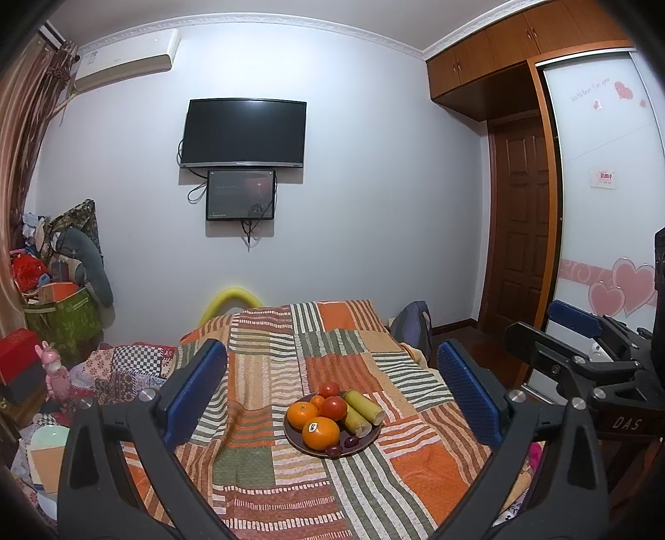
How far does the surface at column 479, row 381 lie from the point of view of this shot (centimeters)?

9

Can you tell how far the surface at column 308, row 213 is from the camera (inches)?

61

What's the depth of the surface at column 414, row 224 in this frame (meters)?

1.83

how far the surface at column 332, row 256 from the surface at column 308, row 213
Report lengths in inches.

12

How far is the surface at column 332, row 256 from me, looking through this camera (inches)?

65

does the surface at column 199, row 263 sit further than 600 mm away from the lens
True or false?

True

